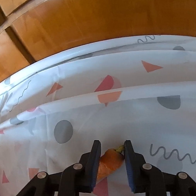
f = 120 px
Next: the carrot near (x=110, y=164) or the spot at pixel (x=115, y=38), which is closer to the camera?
The nearer one is the carrot near (x=110, y=164).
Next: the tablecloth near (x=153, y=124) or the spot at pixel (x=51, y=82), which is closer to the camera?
The nearer one is the tablecloth near (x=153, y=124).
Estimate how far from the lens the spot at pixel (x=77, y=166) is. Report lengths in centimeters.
Maybe 7cm.
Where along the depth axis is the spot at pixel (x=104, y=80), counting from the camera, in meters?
0.18m.
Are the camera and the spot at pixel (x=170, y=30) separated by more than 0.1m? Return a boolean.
True
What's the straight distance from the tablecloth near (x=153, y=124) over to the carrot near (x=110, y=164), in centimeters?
6cm
